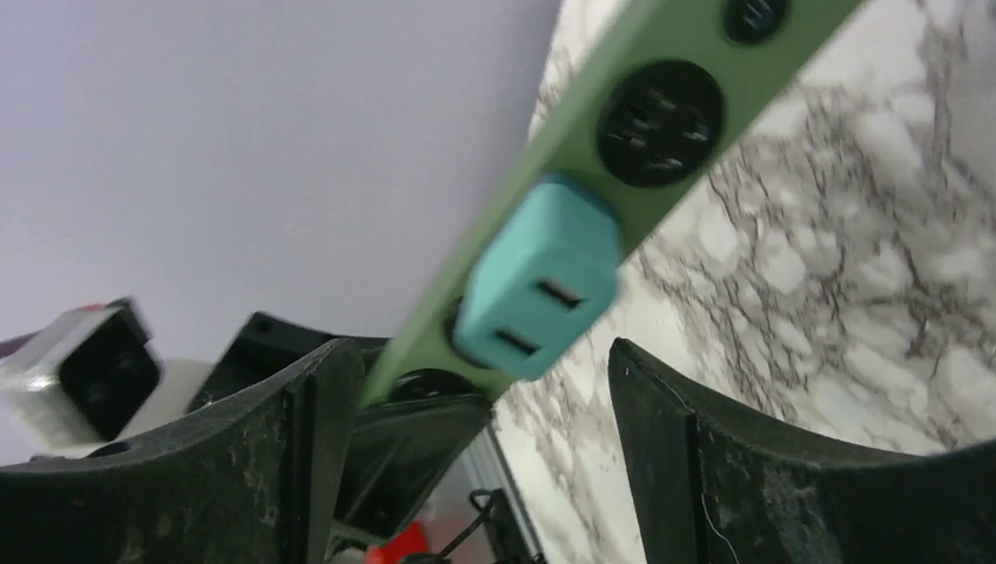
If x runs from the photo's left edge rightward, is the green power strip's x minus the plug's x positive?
Yes.
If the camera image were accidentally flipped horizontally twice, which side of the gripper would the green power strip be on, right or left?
Right.
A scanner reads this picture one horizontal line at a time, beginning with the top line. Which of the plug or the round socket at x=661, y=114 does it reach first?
The round socket.
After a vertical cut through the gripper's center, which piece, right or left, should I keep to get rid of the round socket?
Left.
